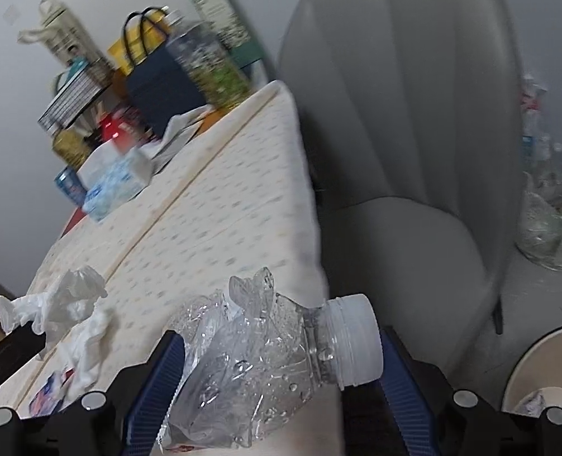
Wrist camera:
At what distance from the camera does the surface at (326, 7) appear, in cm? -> 53.0 cm
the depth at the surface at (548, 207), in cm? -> 70.5 cm
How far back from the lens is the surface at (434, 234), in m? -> 0.573 m
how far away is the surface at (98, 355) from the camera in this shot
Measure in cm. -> 30.1 cm
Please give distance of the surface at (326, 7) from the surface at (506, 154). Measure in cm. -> 41.3 cm
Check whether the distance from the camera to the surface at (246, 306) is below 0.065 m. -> no
